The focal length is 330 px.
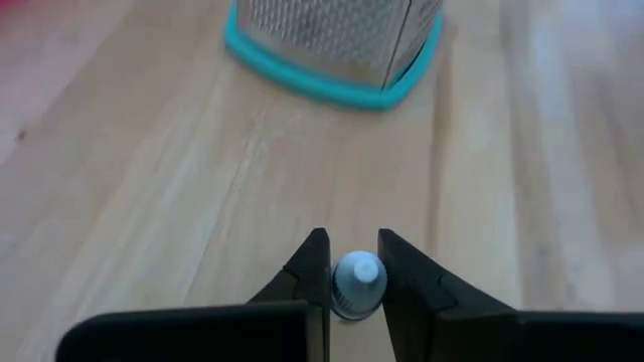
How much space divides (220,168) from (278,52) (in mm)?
69

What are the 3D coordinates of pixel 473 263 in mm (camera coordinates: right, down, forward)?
(70, 38, 154)

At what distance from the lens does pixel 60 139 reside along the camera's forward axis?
14.9 cm

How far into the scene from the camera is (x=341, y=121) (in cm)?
18.0

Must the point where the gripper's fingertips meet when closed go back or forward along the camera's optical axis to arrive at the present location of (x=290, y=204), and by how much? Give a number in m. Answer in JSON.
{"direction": "forward", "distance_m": 0.043}

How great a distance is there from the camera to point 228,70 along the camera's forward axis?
0.604ft

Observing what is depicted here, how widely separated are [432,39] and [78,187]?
217 millimetres

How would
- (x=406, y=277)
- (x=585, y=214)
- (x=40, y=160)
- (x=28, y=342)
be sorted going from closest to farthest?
1. (x=406, y=277)
2. (x=28, y=342)
3. (x=40, y=160)
4. (x=585, y=214)

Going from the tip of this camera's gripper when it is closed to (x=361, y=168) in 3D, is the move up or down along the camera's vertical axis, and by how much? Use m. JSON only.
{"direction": "up", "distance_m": 0.027}

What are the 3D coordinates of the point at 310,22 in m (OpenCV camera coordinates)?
(-0.007, -0.076, 0.152)

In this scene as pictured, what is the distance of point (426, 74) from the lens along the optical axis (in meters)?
0.209

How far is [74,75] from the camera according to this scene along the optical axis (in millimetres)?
166

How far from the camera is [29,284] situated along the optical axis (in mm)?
120

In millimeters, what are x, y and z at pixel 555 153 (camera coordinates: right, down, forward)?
(140, -19, 196)

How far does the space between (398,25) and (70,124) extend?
160 mm

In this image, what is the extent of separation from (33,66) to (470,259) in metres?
0.238

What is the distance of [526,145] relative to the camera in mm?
195

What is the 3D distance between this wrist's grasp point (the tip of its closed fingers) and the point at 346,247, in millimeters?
39

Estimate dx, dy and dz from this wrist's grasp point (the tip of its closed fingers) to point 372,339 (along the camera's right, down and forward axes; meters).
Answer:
(0.009, 0.044, 0.022)

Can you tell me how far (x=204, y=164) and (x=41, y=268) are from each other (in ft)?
0.241

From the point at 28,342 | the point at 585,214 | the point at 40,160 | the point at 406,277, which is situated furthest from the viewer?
the point at 585,214

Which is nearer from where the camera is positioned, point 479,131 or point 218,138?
point 218,138

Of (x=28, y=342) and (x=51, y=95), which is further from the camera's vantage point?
(x=51, y=95)

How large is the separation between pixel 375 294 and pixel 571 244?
0.142 metres

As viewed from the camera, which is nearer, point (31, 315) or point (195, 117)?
point (31, 315)

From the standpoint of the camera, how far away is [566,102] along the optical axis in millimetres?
220

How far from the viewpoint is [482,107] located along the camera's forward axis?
0.670 ft
